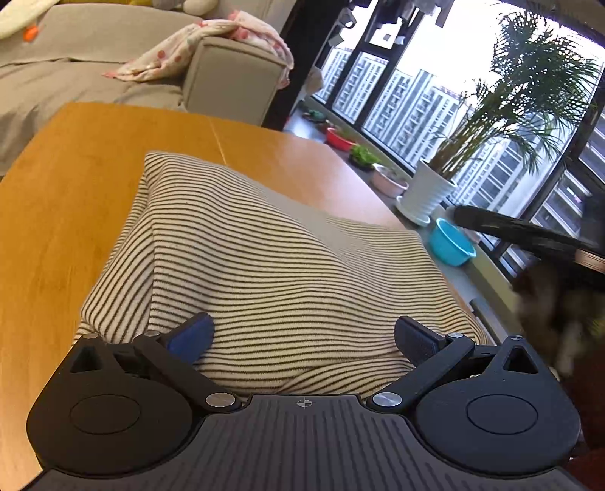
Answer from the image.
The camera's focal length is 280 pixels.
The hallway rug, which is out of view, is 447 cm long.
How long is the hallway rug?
447 cm
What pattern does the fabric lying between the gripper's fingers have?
thin dark stripes
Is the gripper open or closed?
The gripper is open.
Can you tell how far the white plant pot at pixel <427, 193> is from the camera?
69.3 in
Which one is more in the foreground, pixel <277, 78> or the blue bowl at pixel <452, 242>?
pixel <277, 78>
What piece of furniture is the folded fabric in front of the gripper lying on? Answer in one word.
table
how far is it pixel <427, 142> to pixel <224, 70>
85.0 in
